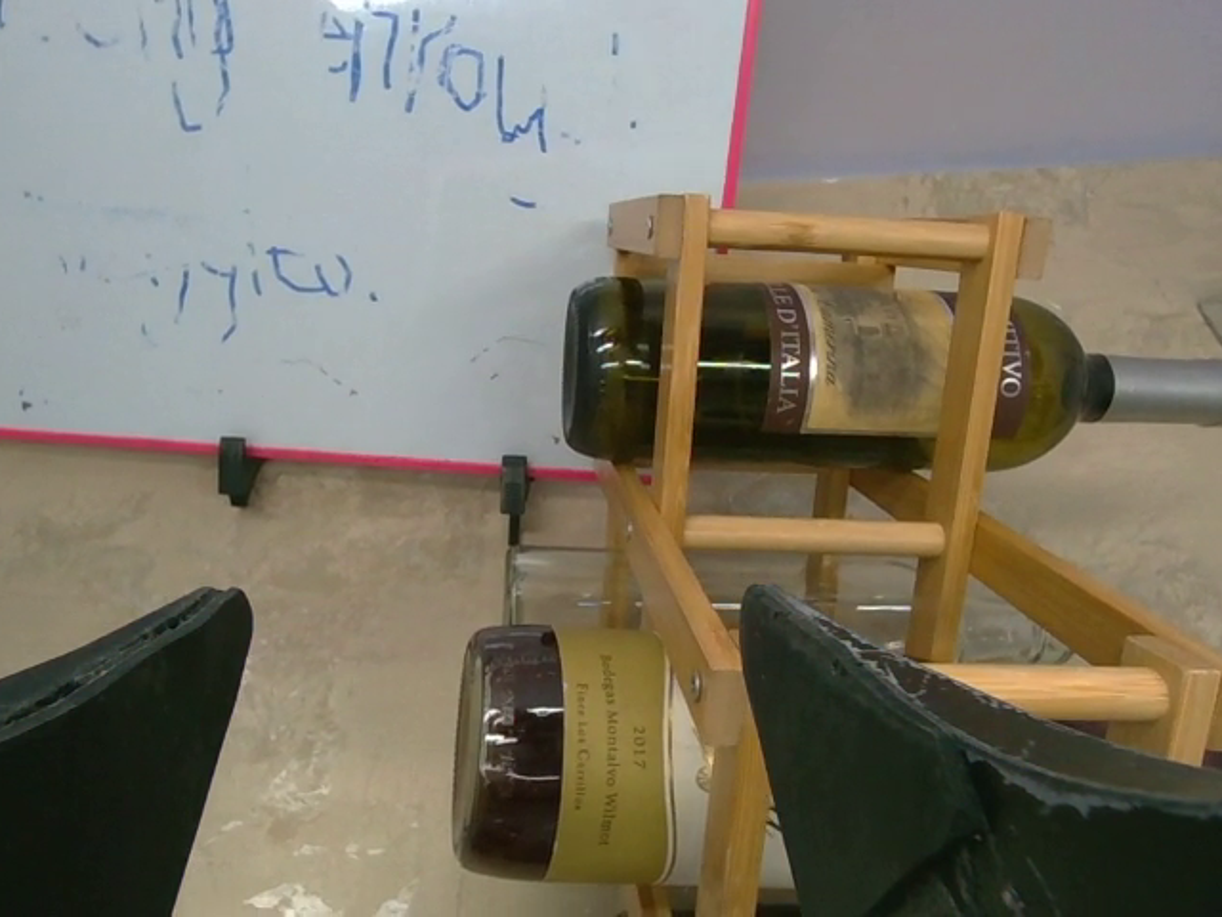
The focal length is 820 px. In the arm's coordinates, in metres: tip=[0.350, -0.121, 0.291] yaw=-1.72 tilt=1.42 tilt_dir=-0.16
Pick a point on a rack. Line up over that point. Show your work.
Rack: pixel (1159, 686)
Going straight down, the gripper lands at: (481, 741)
Offset right in the image ≈ 0.159 m
Offset up in the image ≈ 0.002 m
Image right, in the arm's axes = (cos(yaw), sin(yaw)) = (cos(-1.72), sin(-1.72)) = (-0.149, -0.989)
Image up, in the arm's axes = (-sin(yaw), cos(yaw)) = (0.989, -0.149)
Move = offset right · image right + offset up · image up = 0.159 · (-0.149, -0.989) + 0.002 · (0.989, -0.149) = (-0.022, -0.158) m
Goal = tip + move = (0.350, -0.121) + (-0.022, -0.158) = (0.328, -0.279) m
Length of the move = √((-0.022)² + (-0.158)²) = 0.160 m
Lined up before moving (within 0.02 m)? 0.160 ≥ 0.02, so no
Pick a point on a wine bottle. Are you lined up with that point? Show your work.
Wine bottle: pixel (821, 371)
Going straight down, the gripper lands at: (481, 741)
Offset right in the image ≈ 0.121 m
Offset up in the image ≈ 0.136 m
Image right, in the arm's axes = (cos(yaw), sin(yaw)) = (cos(-1.72), sin(-1.72)) = (-0.149, -0.989)
Image up, in the arm's axes = (-sin(yaw), cos(yaw)) = (0.989, -0.149)
Move = offset right · image right + offset up · image up = 0.121 · (-0.149, -0.989) + 0.136 · (0.989, -0.149) = (0.116, -0.140) m
Goal = tip + move = (0.350, -0.121) + (0.116, -0.140) = (0.466, -0.261) m
Length of the move = √(0.116² + (-0.140)²) = 0.182 m
Lined up (within 0.02 m)? 0.182 ≥ 0.02, so no
